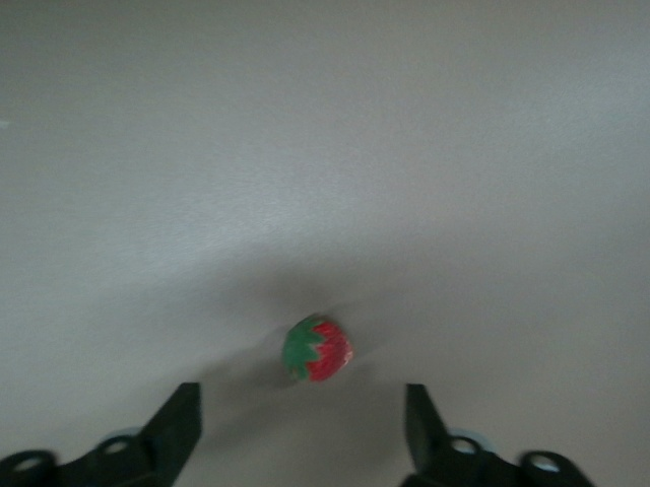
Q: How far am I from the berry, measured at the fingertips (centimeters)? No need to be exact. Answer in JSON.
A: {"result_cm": 3}
